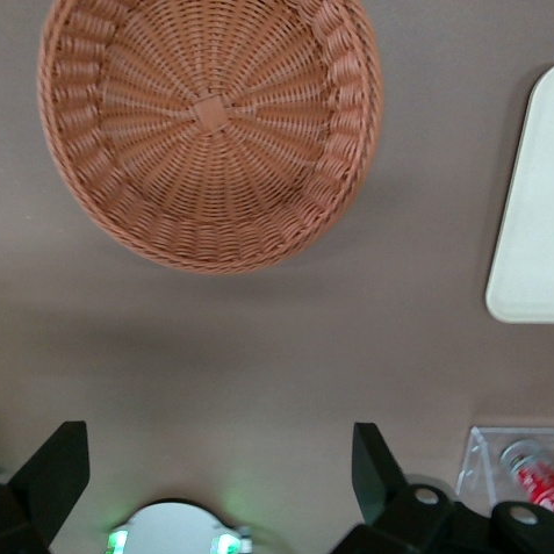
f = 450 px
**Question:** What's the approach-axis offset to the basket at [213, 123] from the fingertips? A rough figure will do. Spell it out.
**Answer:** Two hundred ninety-seven millimetres

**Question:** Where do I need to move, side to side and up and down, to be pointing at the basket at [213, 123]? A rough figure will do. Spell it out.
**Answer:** Left: twenty-nine millimetres, up: one hundred fifty-nine millimetres

